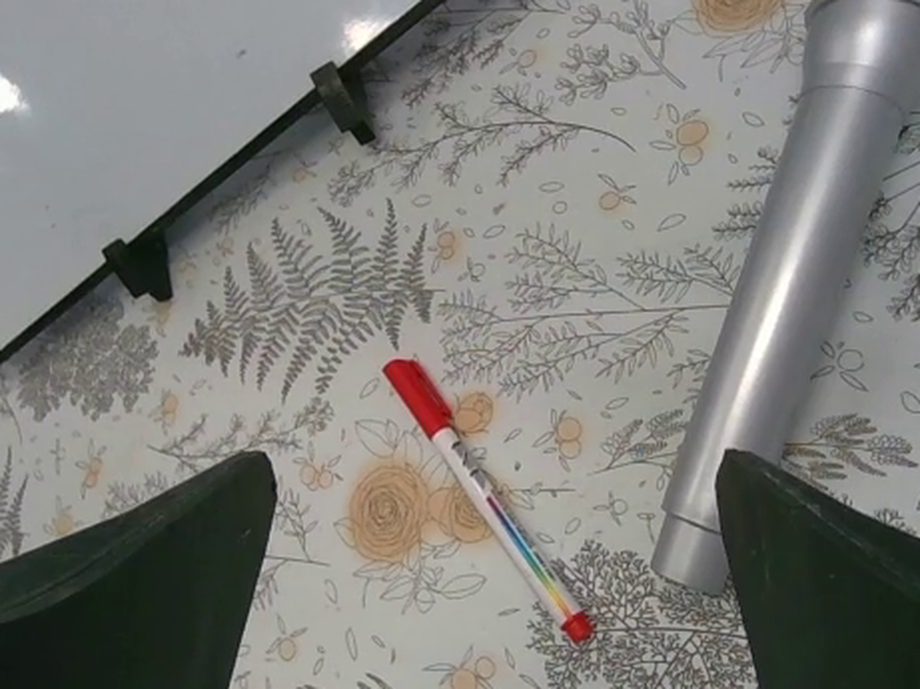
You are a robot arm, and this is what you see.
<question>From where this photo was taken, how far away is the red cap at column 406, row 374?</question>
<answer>approx. 33.9 cm</answer>
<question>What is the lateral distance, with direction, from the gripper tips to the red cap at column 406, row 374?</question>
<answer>left 4.0 cm</answer>
